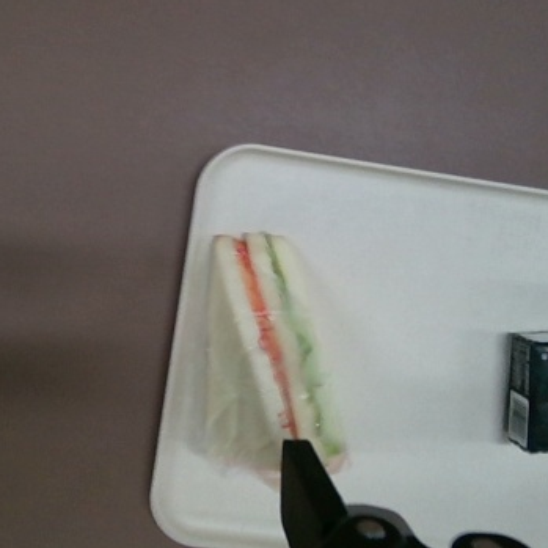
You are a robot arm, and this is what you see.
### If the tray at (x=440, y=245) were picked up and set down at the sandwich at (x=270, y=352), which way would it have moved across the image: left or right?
left

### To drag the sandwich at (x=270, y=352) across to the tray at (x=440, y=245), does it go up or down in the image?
up

